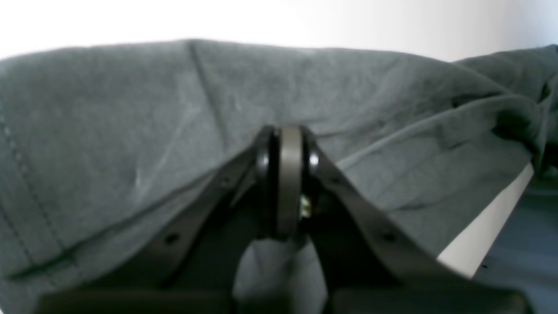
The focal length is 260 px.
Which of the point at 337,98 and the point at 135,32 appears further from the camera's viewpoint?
the point at 337,98

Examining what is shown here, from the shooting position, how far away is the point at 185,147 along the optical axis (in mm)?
97

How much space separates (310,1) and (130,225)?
0.131 meters

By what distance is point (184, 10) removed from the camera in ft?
0.331

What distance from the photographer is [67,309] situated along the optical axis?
0.126 feet

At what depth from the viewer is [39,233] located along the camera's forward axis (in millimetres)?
75

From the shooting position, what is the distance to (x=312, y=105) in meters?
0.135

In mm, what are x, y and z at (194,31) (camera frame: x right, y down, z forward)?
(-34, -50, 104)

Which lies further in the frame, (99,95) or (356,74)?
(356,74)

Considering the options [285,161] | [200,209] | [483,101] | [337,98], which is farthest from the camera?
[483,101]

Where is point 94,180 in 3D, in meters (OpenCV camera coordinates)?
(-0.058, 0.007, 0.081)

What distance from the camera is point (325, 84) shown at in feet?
0.451

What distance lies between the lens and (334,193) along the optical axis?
8.0 centimetres

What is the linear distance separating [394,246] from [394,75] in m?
0.133

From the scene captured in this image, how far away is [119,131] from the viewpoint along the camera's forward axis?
85 mm

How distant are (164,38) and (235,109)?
37mm

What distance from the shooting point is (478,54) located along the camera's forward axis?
0.236 m

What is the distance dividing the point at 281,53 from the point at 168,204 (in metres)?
0.082

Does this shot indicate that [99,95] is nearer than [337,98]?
Yes

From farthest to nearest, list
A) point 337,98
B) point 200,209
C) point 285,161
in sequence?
point 337,98 > point 285,161 > point 200,209

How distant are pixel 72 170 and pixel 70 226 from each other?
0.058 feet

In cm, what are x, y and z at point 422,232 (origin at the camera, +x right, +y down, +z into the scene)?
(11.0, 5.8, 19.5)

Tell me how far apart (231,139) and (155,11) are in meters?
0.055
